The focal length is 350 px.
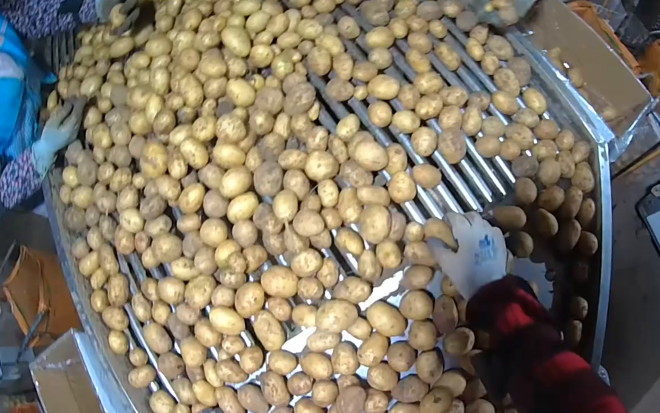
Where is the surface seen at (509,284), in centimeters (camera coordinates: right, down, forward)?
(22.1, 9.4, 38.5)

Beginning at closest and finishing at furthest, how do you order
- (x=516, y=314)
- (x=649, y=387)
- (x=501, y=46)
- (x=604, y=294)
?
(x=516, y=314), (x=604, y=294), (x=501, y=46), (x=649, y=387)

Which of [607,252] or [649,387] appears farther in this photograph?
[649,387]

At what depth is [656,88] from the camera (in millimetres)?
765

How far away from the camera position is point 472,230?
43.5 cm

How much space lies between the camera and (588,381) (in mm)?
243

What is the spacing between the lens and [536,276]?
1.620ft

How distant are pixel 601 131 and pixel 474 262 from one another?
41.3cm

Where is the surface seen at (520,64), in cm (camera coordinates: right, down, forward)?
(35.3, -28.2, 56.0)

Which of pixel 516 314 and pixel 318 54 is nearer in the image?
pixel 516 314

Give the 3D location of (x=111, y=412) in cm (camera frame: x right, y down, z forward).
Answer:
(-46.0, 39.6, 51.5)

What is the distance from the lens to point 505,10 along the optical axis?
48.7 cm

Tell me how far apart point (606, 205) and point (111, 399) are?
0.98 meters

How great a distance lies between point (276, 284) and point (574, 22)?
2.954 feet

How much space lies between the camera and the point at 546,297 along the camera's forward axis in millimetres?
490

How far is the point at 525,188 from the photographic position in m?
0.51

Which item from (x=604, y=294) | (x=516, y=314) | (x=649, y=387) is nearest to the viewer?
(x=516, y=314)

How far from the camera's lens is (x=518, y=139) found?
21.03 inches

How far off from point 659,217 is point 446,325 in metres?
1.23

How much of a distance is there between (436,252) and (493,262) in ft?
0.28

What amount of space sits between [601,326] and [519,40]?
22.00 inches

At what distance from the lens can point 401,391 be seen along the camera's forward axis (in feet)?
1.52

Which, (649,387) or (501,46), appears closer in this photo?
(501,46)
